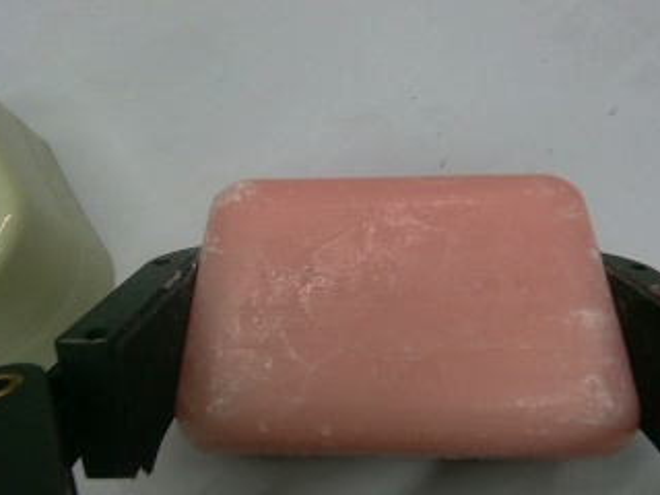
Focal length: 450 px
Along the camera's viewing axis, the salmon-pink soap bar @ (405, 314) is 7.3cm out.
The camera's distance to the surface at (463, 89) is greater than its distance to the surface at (67, 384) by 7.3cm.
Relative to the camera, the surface at (64, 209) sits at a depth of 11.2cm.
